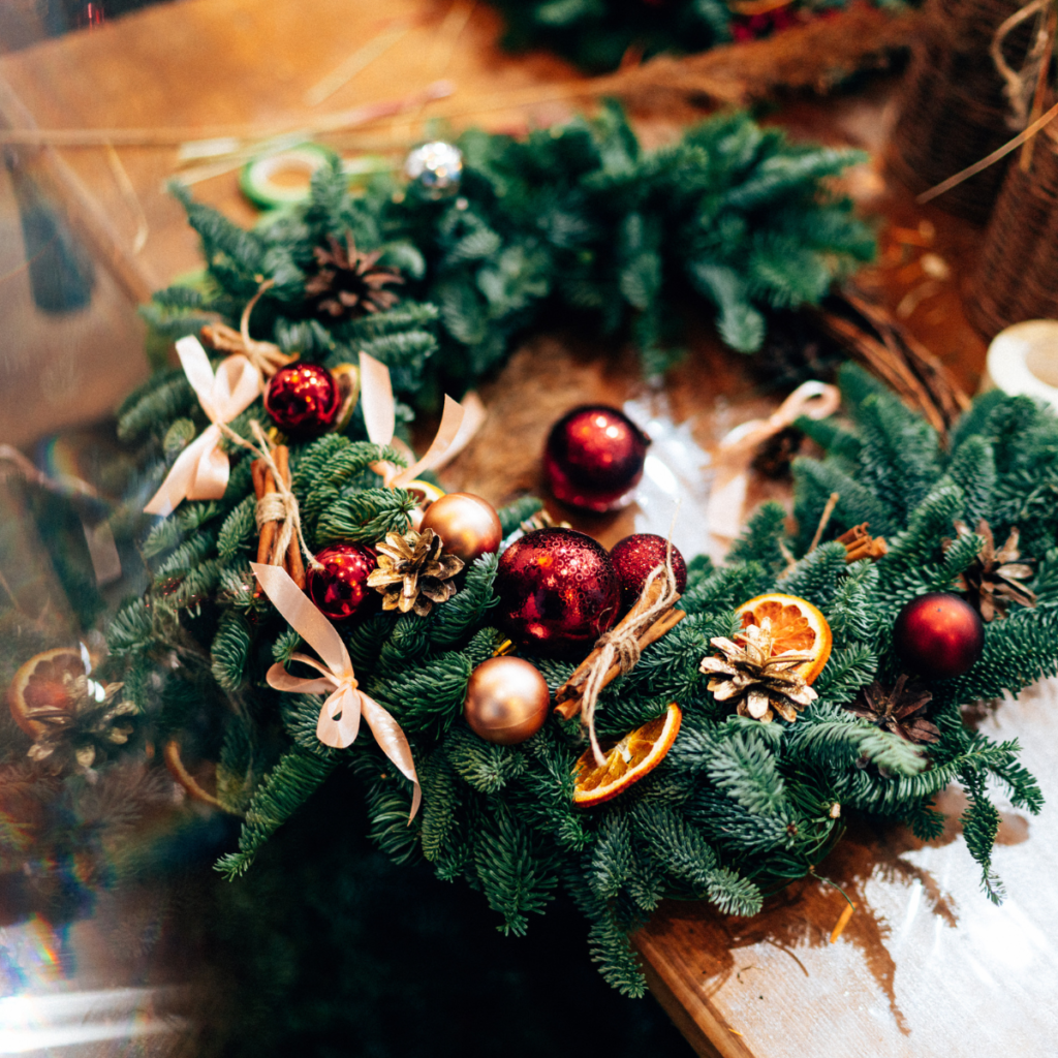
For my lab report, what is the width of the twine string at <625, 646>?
~18 mm
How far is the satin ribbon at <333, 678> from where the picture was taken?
~588 mm
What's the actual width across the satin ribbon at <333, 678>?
~29 mm
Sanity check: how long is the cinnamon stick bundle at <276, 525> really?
~69 mm
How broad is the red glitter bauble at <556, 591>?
~61 mm
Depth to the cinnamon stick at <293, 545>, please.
~614 mm
